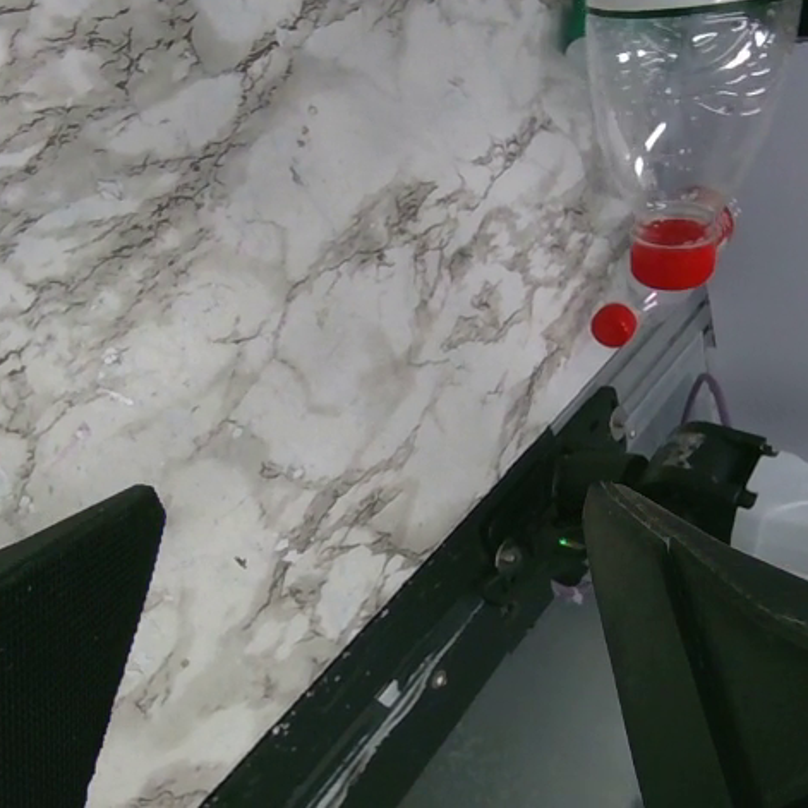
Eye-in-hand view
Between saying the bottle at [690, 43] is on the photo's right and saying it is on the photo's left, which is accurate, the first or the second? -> the first
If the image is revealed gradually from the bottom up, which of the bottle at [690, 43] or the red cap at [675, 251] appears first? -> the red cap
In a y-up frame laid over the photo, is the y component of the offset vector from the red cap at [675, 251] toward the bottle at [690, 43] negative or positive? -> positive
